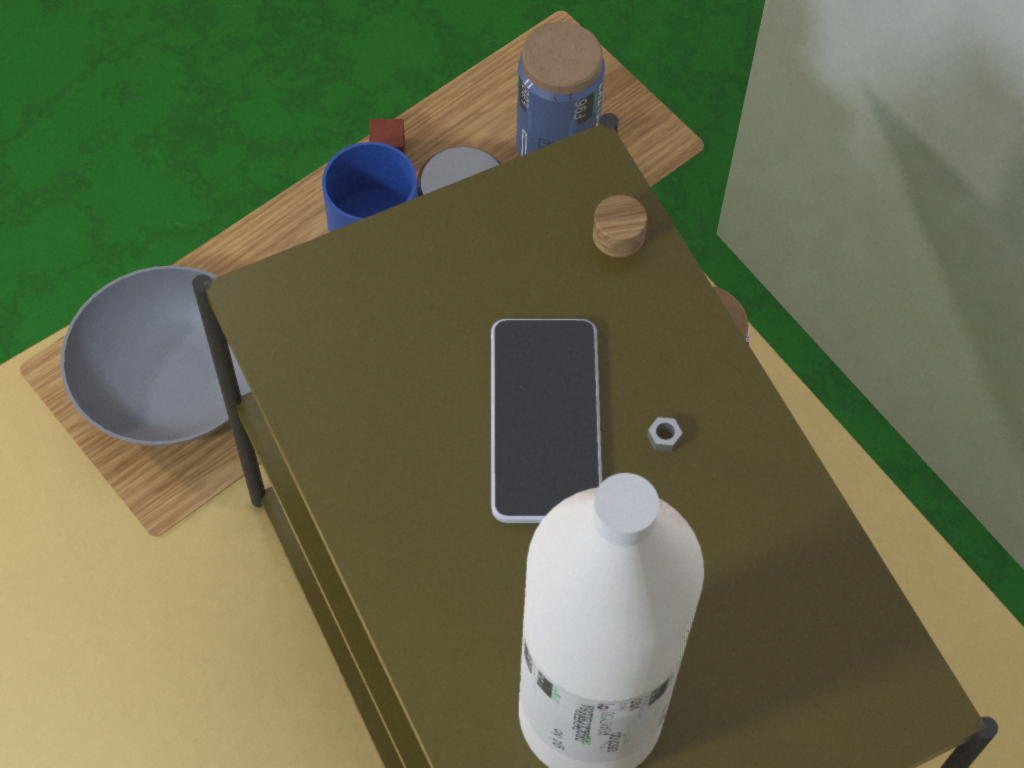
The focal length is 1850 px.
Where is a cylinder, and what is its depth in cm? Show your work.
Location: (619, 226)
Edges: (620, 195), (620, 256)
Size in pixels = 256 - 195 = 61 px
Real size ≈ 4.2 cm
Distance = focal length × real size / size in pixels = 1850 × 4.2 / 61 = 127.4 cm
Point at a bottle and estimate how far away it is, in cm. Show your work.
Location: (605, 624)
Edges: (524, 616), (690, 626)
Size in pixels = √((690 - 524)² + (626 - 616)²) = 166 px
Real size ≈ 8.5 cm
Distance = focal length × real size / size in pixels = 1850 × 8.5 / 166 = 94.7 cm
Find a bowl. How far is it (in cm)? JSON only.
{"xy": [145, 360], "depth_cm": 163.5}
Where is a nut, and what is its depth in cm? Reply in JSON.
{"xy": [668, 426], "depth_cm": 120.6}
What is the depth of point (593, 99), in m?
1.643
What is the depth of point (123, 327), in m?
1.639
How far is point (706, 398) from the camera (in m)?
1.223
